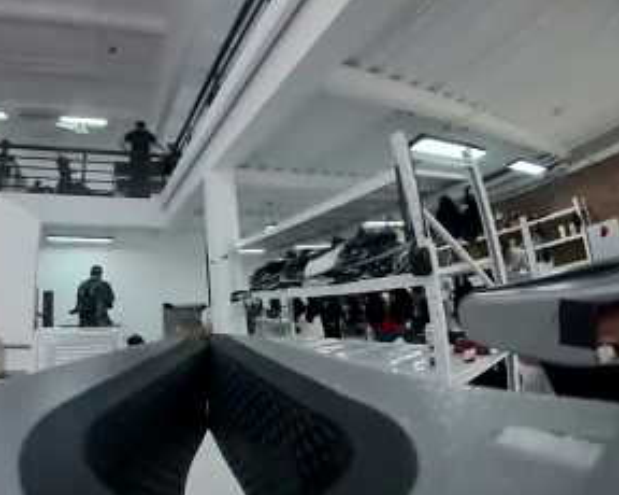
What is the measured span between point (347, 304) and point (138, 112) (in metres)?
6.43

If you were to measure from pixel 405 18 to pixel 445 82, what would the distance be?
976mm

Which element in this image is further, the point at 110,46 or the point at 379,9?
the point at 110,46

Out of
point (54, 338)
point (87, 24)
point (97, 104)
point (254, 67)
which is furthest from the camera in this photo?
point (97, 104)

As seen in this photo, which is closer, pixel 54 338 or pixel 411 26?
pixel 54 338

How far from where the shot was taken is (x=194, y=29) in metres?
3.69

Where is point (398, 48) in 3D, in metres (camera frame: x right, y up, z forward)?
(0.697, 1.333, 2.060)

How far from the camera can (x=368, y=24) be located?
1.45m

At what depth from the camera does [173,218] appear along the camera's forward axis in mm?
4463

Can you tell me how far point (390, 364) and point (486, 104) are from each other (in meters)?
2.77

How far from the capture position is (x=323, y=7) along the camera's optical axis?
138.7 cm

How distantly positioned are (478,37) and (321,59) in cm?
133.6

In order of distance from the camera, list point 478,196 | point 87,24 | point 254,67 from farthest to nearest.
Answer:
point 87,24 > point 254,67 > point 478,196

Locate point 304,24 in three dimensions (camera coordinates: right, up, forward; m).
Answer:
(0.034, 1.186, 1.526)

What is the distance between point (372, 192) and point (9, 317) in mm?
3430

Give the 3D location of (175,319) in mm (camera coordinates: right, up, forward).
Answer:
(-2294, -1358, 5500)

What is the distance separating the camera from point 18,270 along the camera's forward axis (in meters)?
2.49

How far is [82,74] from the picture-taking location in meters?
4.67

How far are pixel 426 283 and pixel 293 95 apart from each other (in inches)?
54.37

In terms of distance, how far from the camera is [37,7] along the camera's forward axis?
3.02 metres

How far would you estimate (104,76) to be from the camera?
4.94 metres

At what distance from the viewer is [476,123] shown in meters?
3.09

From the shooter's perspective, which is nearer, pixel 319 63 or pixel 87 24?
pixel 319 63
